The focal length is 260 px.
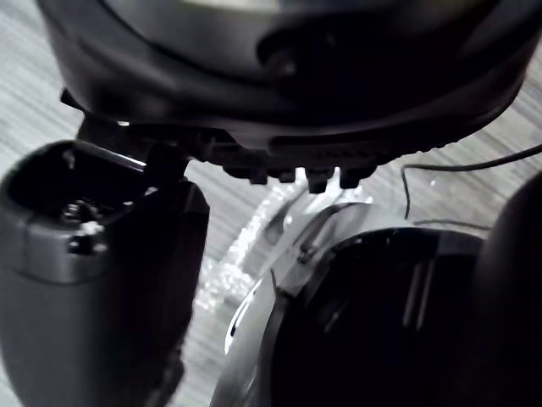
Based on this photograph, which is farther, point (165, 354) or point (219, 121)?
point (165, 354)

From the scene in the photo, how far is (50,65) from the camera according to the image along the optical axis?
1.923 feet

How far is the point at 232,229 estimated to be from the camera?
26.87 inches

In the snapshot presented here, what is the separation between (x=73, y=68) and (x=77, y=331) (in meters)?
0.064

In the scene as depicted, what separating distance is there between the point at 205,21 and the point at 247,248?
0.678 meters

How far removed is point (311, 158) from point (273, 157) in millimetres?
12

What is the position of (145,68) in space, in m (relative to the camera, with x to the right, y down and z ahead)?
(-0.021, -0.023, 0.042)

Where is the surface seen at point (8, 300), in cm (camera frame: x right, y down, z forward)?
(-7.6, 2.6, 7.1)

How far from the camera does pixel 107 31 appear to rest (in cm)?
3.7

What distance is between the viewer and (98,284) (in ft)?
0.185

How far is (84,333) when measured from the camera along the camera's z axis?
7.1cm

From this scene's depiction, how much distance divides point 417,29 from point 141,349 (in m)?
0.109

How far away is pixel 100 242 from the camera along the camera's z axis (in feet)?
0.173

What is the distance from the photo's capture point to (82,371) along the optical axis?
0.078 meters

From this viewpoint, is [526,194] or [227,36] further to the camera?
[526,194]

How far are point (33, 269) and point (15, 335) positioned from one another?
30 millimetres

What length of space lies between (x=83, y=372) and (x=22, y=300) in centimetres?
2.8

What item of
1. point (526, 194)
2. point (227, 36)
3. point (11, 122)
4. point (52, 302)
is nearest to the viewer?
point (227, 36)

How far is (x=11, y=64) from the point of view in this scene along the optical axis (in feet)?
1.895

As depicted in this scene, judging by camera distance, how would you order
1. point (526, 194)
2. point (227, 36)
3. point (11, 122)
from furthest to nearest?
1. point (11, 122)
2. point (526, 194)
3. point (227, 36)

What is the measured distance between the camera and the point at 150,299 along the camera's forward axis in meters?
0.067

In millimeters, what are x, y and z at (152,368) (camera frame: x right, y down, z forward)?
(-46, 59, 95)

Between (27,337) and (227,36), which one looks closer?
(227,36)
